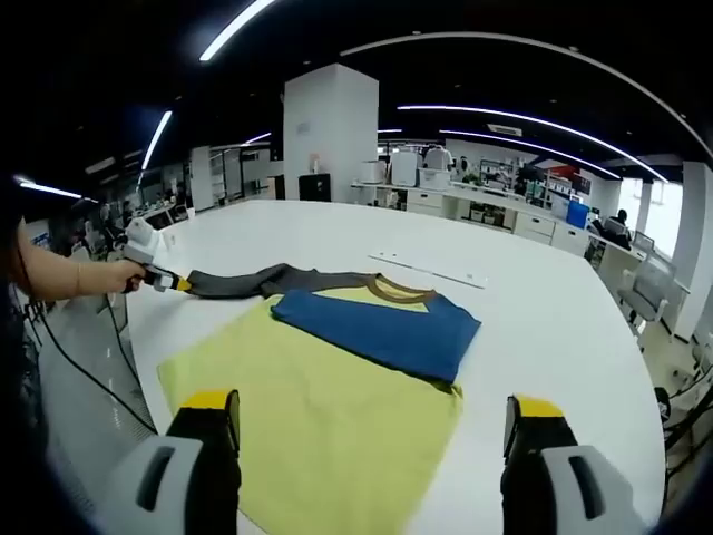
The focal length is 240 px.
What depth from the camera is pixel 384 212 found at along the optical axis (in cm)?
110.7

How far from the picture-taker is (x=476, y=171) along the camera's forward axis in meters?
5.231

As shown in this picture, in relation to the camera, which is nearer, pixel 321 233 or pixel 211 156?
pixel 321 233

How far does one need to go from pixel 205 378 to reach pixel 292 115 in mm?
3457

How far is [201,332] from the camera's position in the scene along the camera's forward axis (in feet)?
1.047

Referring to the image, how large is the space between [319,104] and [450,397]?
128.72 inches

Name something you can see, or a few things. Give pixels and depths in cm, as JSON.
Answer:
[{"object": "yellow template", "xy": [323, 424], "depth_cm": 21.0}, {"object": "T-shirt", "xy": [373, 323], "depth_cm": 35.4}]

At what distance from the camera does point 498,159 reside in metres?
5.200

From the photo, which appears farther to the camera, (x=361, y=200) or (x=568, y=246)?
(x=361, y=200)

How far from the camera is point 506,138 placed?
4.665 m

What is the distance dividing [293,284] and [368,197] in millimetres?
2707

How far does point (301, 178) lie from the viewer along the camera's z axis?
257.3cm

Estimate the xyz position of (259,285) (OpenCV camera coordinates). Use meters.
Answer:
(-0.221, -0.005, 0.441)

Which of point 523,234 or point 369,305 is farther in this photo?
point 523,234

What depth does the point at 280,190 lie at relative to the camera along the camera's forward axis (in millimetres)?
3209

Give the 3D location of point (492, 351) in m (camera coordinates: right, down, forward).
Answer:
(0.184, 0.093, 0.304)

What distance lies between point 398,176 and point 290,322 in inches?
95.21

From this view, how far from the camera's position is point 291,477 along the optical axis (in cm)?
15.4
